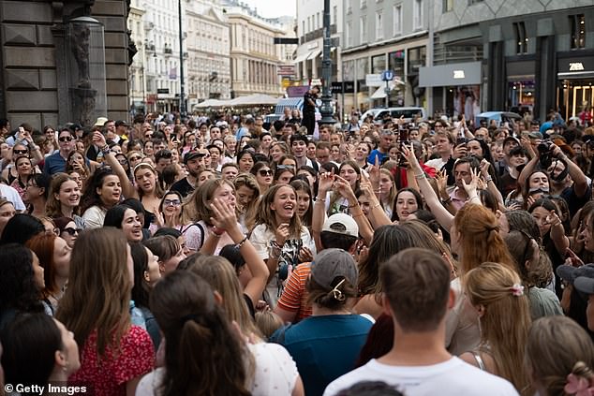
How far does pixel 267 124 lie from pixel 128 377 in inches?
813

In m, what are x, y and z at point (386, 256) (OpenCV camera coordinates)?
(0.58, 0.39, 4.79)

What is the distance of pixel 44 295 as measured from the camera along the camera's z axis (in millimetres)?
4680

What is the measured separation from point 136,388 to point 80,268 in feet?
2.36

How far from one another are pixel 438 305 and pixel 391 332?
622 millimetres

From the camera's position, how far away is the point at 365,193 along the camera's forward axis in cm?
745

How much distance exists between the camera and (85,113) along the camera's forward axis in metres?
16.8

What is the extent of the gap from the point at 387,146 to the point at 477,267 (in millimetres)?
9222

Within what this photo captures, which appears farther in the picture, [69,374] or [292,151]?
[292,151]

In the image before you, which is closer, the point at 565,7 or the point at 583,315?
the point at 583,315

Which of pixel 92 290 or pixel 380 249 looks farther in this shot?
pixel 380 249

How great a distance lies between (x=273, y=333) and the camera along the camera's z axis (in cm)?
434

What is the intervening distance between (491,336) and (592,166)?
7.24 m

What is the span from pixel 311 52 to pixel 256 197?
63017mm

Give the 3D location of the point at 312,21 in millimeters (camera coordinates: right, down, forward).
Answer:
(1488, -17045, 70500)

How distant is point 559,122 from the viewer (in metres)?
21.3

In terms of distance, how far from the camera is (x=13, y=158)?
1079cm

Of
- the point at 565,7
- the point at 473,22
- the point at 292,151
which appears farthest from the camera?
the point at 473,22

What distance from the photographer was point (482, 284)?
12.9 ft

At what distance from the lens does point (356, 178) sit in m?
9.12

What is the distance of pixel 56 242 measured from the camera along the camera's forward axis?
503cm

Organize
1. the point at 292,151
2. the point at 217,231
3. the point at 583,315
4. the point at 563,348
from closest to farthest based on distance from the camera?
1. the point at 563,348
2. the point at 583,315
3. the point at 217,231
4. the point at 292,151

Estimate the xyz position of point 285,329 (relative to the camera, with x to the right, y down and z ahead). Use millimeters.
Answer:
(-66, 744, 4156)
